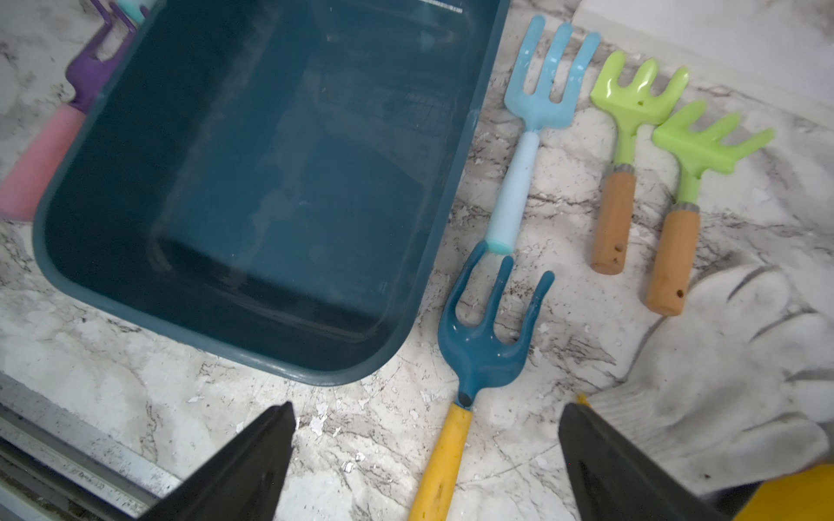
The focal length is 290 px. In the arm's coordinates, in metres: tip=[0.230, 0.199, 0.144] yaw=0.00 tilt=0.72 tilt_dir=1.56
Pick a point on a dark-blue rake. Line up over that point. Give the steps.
Dark-blue rake: at (478, 347)
Going straight down, the gripper lands at: (418, 377)
Error right in the image ≈ 0.045 m
Error up in the image ≈ 0.020 m
Image right, in the arm's axes = (cos(yaw), sin(yaw)) = (cos(0.00), sin(0.00)) = (1.000, 0.000)
Image up, in the arm's axes = (-sin(yaw), cos(yaw)) = (0.000, 1.000)
Move = error right × image right + error up × image up = 0.045 × (1.000, 0.000) + 0.020 × (0.000, 1.000) = (0.045, 0.020) m
Goal = tip + move = (0.230, 0.199) + (0.045, 0.020) = (0.275, 0.219) m
Distance to move = √(0.045² + 0.020²) = 0.049 m
Lined up already (within 0.02 m)? 0.049 ≥ 0.02, so no
